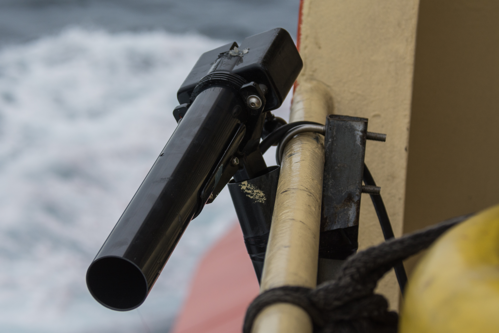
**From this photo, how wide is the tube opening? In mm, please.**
64 millimetres.

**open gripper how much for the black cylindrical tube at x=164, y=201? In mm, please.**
61 millimetres.

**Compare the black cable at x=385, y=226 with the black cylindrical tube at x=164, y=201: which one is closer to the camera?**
The black cylindrical tube.

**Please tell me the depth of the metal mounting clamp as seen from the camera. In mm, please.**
749 millimetres.

